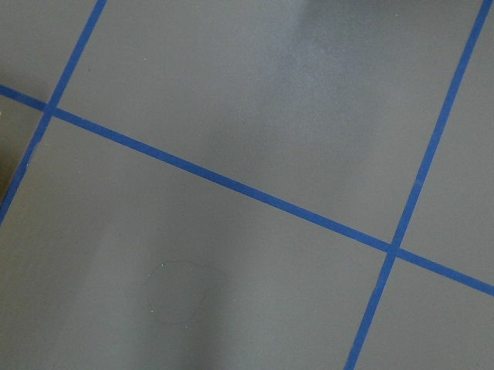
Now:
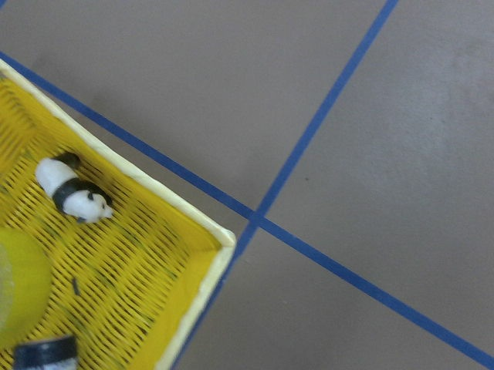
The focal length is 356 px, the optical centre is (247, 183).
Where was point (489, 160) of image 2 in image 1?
[235, 36]
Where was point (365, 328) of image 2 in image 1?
[148, 182]
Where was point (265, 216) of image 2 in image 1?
[58, 106]
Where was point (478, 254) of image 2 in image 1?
[230, 111]
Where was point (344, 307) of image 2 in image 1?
[130, 168]
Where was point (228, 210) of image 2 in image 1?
[24, 105]
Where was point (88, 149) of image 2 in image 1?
out of view
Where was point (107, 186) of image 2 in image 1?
out of view
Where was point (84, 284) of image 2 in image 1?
out of view
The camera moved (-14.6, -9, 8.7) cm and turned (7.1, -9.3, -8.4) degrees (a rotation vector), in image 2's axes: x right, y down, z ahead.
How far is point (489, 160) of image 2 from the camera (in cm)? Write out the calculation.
Same point in image 1: (235, 36)
Lens distortion: small
Without the rotation = (235, 36) rotated by (-7.1, 9.3, 8.4) degrees = (310, 88)
Shift in x = 310 - 489 = -179 px
Pixels from centre = 310 - 247 = 63 px
Depth = (focal length * move right - pixels from centre * move ahead) / shift = (356 * (-14.6) - 63 * 8.7) / (-179) = (-5197.6 - 548.1) / (-179) = -5745.7 / (-179) = 32.1 cm
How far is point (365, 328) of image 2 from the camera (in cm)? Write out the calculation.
Same point in image 1: (148, 182)
Lens distortion: small
Without the rotation = (148, 182) rotated by (-7.1, 9.3, 8.4) degrees = (206, 216)
Shift in x = 206 - 365 = -159 px
Pixels from centre = 206 - 247 = -41 px
Depth = (focal length * move right - pixels from centre * move ahead) / shift = (356 * (-14.6) - (-41) * 8.7) / (-159) = (-5197.6 - (-356.7)) / (-159) = -4840.9 / (-159) = 30.4 cm
